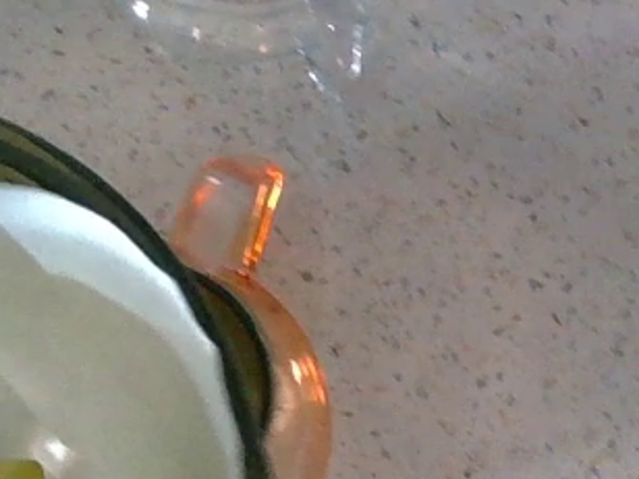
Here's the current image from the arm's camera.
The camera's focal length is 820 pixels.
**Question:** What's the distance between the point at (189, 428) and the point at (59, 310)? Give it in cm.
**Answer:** around 1.9 centimetres

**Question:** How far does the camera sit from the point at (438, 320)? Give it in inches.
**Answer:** around 9.9 inches

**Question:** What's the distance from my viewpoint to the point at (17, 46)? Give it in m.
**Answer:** around 0.268 metres

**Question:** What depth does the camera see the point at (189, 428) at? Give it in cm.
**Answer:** around 8.6 centimetres

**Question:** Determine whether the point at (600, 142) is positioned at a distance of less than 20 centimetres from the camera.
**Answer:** no

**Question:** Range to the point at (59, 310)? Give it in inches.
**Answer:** around 3.4 inches

